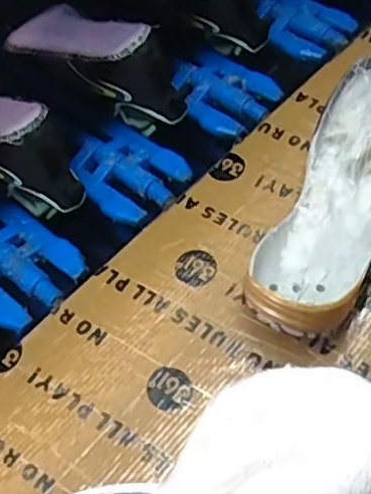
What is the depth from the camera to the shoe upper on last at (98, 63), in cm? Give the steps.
Edges: (15, 29), (185, 116)
Physical size parallel to the image plane ≈ 18.9 cm
Size in the image = √((185 − 15)² + (116 − 29)²) = 191 px
Focal length ≈ 640 px
Distance = focal length × physical size / size in the image = 640 × 18.9 / 191 = 63.3 cm
